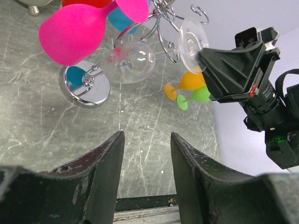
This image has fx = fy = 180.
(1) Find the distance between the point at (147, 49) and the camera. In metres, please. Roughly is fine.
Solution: 0.28m
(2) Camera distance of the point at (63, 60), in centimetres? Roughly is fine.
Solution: 30cm
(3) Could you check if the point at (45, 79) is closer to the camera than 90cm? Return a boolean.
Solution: true
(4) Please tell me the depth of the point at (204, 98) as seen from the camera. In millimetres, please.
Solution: 721mm
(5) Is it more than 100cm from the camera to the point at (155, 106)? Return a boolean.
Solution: false
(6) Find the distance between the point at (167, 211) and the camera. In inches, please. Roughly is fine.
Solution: 23in
